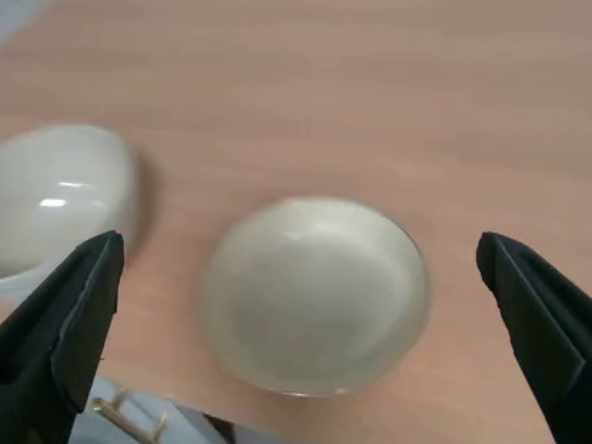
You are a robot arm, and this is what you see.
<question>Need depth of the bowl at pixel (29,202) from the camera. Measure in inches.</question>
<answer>Close to 14.7 in.</answer>
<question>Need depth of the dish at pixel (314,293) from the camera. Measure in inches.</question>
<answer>Close to 12.3 in.</answer>
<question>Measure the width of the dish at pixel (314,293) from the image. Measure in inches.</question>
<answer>It's about 5.6 in across.</answer>
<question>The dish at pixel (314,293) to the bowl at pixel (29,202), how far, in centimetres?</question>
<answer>It's about 24.0 cm.</answer>
